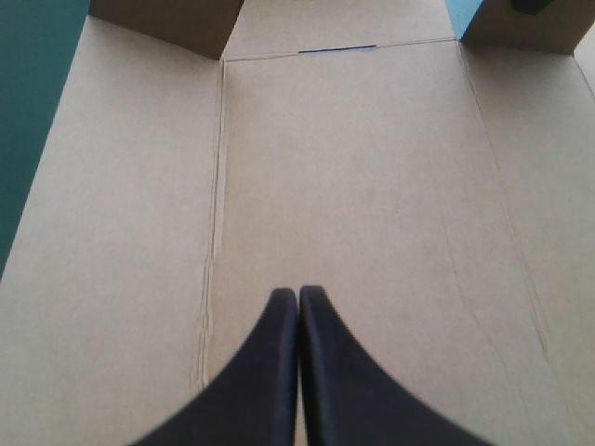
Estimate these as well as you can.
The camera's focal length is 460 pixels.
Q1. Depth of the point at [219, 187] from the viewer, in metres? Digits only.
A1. 0.324

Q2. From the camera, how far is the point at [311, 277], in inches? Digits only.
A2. 11.0

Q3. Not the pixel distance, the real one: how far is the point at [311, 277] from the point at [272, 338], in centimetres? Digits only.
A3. 19.1

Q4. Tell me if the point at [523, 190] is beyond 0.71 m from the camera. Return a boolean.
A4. false

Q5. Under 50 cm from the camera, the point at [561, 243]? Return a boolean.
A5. true

